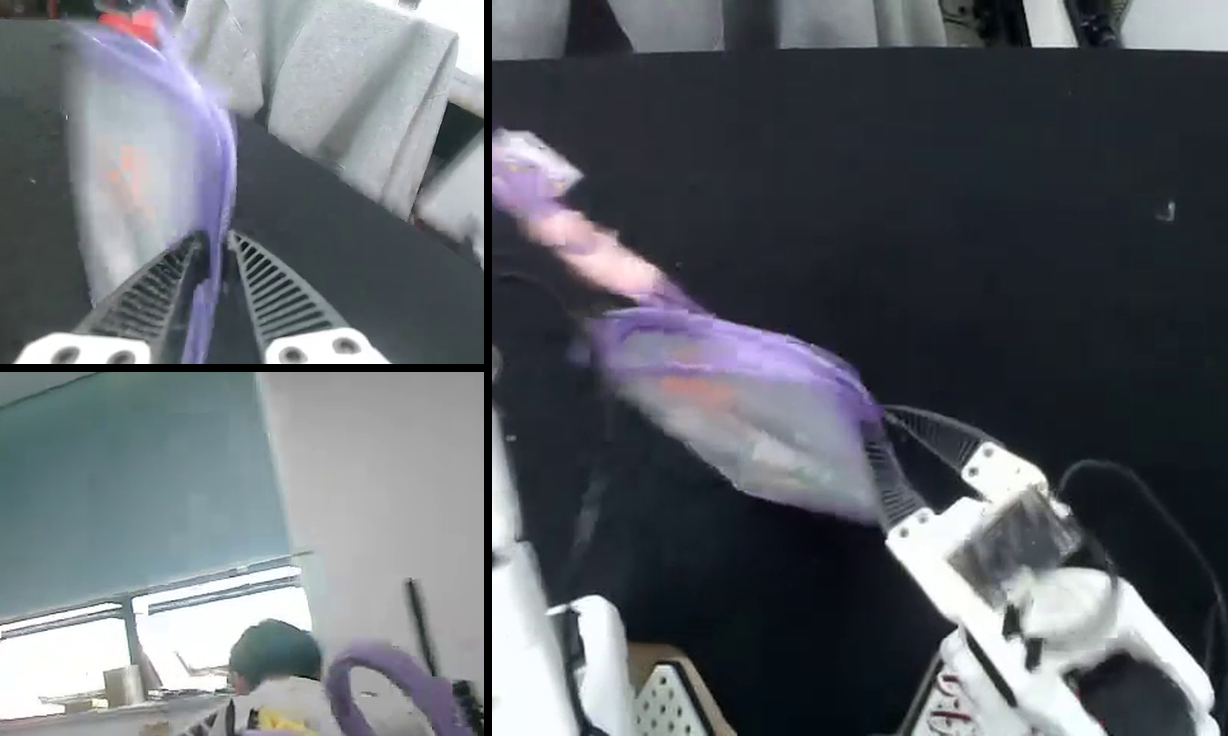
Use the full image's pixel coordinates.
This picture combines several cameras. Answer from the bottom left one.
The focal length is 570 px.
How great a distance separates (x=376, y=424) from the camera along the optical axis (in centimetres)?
160.0

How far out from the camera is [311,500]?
166.8cm

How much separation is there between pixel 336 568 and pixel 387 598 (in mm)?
167

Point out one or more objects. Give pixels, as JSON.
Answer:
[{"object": "strap", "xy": [417, 694]}]

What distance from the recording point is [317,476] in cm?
166.7

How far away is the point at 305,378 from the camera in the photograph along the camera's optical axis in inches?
67.06

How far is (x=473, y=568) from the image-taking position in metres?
1.458

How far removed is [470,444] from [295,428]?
50.2 centimetres

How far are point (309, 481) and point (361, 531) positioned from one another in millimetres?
217

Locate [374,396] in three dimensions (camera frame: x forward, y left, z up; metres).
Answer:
(1.610, -0.376, 0.446)

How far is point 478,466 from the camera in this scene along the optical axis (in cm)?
146.9

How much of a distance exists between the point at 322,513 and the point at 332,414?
291 millimetres

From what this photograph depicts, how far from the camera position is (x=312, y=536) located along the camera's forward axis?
5.449 feet

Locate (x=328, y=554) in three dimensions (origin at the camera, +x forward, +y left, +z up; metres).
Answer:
(1.636, -0.249, -0.004)

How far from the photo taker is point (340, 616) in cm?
162.1
